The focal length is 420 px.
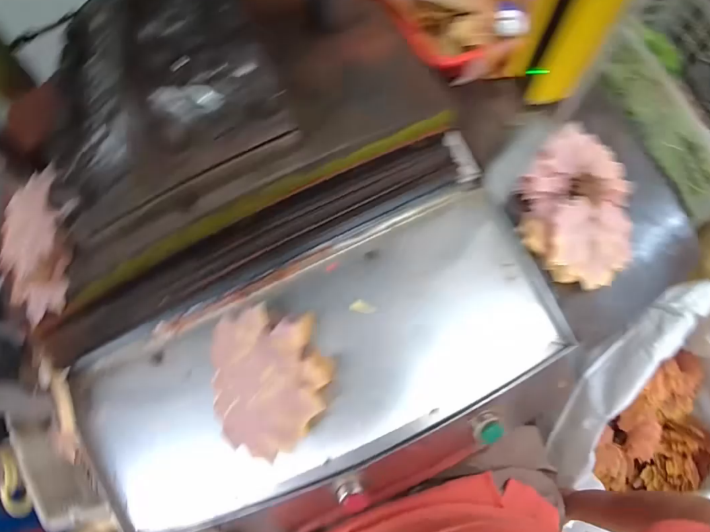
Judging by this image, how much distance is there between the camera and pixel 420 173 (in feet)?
1.251

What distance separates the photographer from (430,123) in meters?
0.352

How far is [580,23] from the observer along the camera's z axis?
156mm

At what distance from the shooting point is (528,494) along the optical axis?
14.79 inches

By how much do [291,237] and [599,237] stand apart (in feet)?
0.972

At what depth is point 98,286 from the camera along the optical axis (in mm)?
323

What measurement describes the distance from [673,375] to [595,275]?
44.9 cm

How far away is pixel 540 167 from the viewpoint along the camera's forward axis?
1.205 ft

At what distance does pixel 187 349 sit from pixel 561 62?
0.406m

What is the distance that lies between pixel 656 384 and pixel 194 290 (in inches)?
28.50

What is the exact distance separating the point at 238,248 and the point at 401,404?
0.966ft

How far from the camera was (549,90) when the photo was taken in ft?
0.676

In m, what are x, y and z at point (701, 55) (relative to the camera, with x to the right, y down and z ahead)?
(0.733, -0.453, 0.569)

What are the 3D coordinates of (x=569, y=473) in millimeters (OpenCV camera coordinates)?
(282, 292, 460)

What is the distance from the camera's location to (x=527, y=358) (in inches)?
15.67

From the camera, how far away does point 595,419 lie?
1.473 feet

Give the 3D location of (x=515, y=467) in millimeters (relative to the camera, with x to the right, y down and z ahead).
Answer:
(175, 234, 408)
